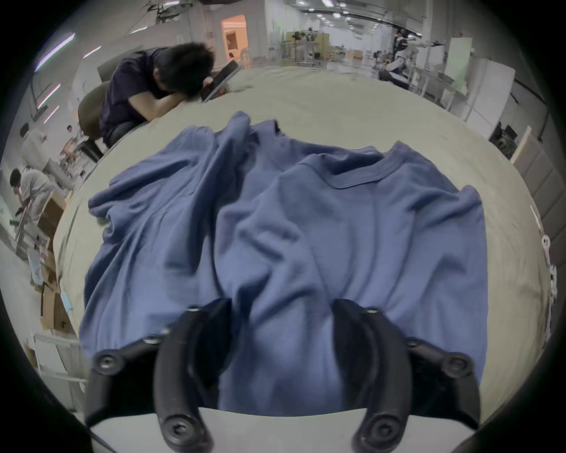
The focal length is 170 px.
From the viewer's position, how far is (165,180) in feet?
0.74

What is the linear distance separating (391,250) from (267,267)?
0.12m

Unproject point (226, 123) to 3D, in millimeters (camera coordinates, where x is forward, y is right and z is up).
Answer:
(229, -92, 169)

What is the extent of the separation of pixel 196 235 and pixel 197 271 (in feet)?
0.13

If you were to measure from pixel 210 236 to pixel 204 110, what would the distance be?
304 mm

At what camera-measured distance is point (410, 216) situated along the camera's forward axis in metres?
0.15

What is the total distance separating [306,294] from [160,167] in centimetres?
28.7

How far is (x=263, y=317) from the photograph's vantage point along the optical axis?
0.401ft

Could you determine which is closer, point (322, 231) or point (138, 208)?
point (322, 231)

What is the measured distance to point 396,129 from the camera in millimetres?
212

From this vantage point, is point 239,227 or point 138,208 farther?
point 138,208

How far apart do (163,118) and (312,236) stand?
0.51m

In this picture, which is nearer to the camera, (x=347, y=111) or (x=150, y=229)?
(x=150, y=229)

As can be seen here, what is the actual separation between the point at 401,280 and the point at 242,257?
0.15m

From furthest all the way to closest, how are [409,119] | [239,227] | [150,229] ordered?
1. [409,119]
2. [150,229]
3. [239,227]

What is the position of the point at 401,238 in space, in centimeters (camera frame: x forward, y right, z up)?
(14.2, 11.9, -1.1)

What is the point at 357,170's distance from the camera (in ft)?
0.62

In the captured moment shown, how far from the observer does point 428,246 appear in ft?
0.45

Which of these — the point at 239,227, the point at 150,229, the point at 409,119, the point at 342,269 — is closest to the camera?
the point at 342,269

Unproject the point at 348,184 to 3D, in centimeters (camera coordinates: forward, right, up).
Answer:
(18.2, 7.6, 5.0)

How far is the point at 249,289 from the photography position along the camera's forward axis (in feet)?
0.43

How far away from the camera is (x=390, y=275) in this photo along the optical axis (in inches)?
4.95

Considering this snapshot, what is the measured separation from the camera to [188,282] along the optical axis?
0.477ft
